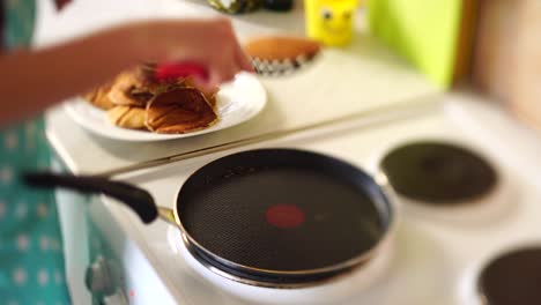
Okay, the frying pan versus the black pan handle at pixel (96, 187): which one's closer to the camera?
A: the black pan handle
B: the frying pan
A
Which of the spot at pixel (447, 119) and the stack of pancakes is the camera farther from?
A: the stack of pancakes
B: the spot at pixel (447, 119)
B
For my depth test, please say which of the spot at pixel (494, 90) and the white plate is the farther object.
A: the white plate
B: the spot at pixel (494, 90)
B
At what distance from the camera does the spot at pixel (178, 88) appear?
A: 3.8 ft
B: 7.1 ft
A
